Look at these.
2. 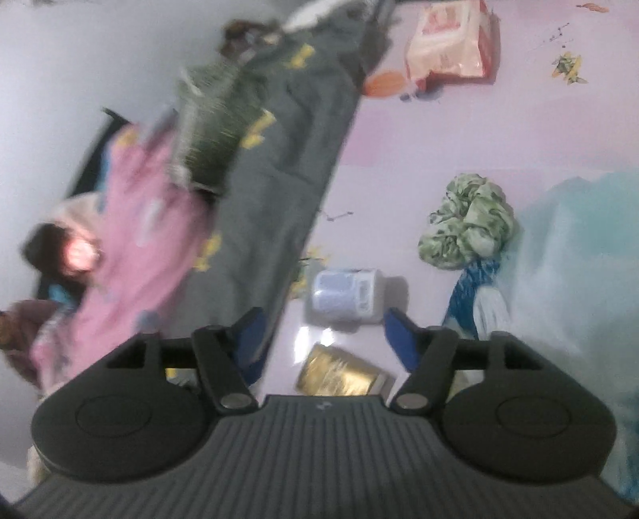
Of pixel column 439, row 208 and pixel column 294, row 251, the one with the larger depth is pixel column 294, row 251.
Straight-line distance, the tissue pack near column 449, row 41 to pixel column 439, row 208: 22.6 centimeters.
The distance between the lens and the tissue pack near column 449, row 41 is 28.4 centimeters.
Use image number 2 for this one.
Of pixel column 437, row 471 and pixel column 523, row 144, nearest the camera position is pixel column 437, row 471.
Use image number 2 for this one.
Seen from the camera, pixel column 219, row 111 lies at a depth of 52.6 centimeters.
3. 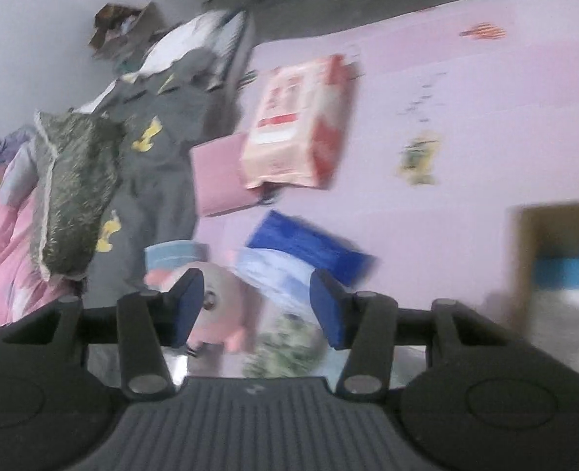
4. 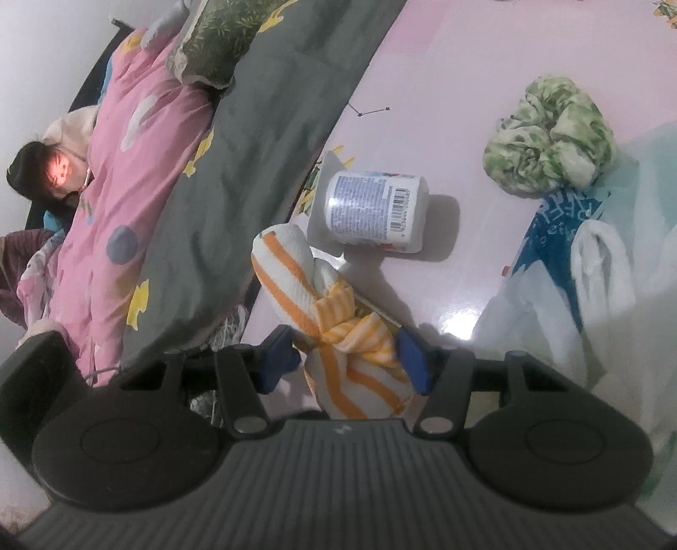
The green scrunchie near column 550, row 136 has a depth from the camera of 14.5 centimeters.
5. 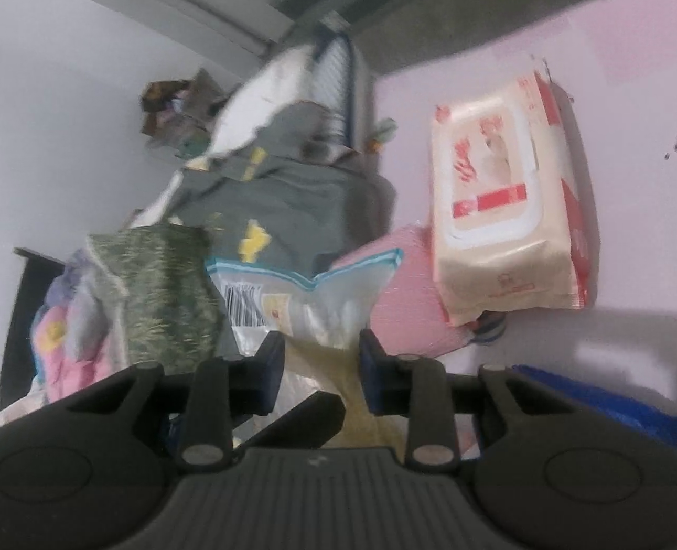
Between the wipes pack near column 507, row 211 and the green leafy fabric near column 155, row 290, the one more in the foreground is the wipes pack.
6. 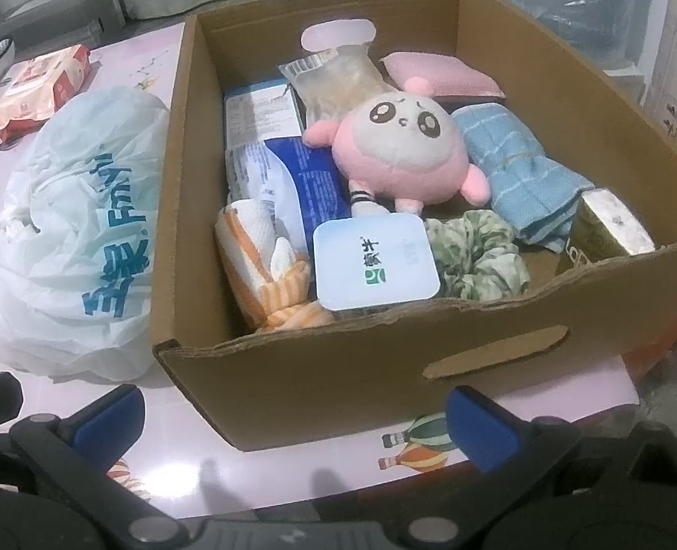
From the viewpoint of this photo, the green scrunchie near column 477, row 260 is 28.6 centimeters away.
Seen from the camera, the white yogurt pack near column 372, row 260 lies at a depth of 25.1 centimeters.
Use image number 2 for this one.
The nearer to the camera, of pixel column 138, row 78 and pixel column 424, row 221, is pixel column 424, row 221.
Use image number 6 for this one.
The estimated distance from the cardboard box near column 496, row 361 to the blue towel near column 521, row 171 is 15.7 centimeters.
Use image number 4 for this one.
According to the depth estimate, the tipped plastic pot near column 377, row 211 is 17.6 centimeters from the camera.
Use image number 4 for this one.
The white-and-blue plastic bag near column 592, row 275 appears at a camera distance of 9.6 centimeters.
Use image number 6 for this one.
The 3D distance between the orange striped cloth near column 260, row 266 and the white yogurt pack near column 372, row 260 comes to 6.1 centimeters.
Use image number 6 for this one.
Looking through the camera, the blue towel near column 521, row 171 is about 31.5 centimeters away.
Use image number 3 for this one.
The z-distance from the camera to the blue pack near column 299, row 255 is 34.6 centimeters.
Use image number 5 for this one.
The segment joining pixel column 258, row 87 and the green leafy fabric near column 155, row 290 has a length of 33.7 centimeters.
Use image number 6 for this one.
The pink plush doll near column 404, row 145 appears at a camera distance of 30.4 centimeters.
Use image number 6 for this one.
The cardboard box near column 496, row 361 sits 22.1 centimeters from the camera.
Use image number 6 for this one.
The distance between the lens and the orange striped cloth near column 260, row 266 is 26.0 centimeters.
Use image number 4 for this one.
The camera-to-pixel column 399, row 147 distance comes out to 23.1 centimeters.
